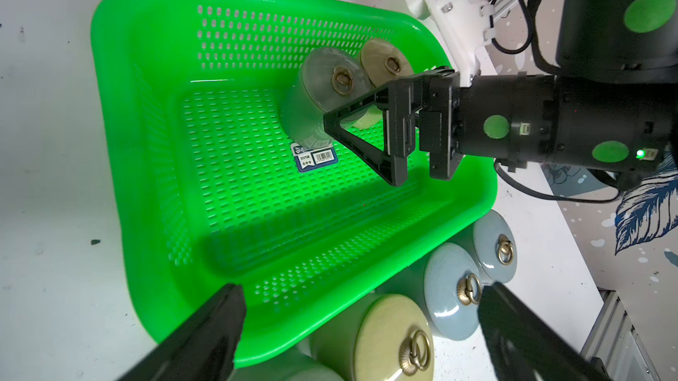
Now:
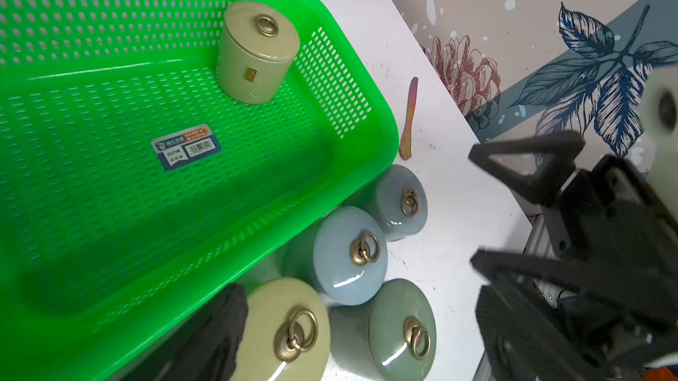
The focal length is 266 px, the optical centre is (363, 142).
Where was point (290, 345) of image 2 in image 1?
[412, 361]
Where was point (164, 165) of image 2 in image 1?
[297, 167]
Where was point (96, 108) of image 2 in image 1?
[258, 109]
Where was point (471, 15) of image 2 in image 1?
hidden
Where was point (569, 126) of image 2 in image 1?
[667, 204]
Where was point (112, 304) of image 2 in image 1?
[257, 278]
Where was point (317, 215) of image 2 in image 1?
[433, 245]
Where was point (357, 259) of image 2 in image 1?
[462, 297]
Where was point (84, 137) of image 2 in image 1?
[248, 133]
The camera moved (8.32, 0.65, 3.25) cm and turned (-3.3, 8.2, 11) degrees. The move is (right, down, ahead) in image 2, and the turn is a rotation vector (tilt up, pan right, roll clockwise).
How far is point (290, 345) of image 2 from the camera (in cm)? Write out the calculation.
Match in image 1: (412, 361)
Lens distortion: small, but non-square pixels can throw off triangulation
Depth by eye ≈ 17.7 cm
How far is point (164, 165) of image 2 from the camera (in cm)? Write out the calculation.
Match in image 1: (297, 167)
Lens distortion: small
Without the rotation = (297, 167) rotated by (3.3, -8.2, -11) degrees = (260, 169)
Shift in x = 260 - 164 = 96 px
Pixels from centre = 260 - 363 = -103 px
Depth = (focal length * move right - pixels from centre * move ahead) / shift = (266 * 8.32 - (-103) * 3.25) / 96 = (2213.12 - (-334.75)) / 96 = 2547.87 / 96 = 26.5 cm
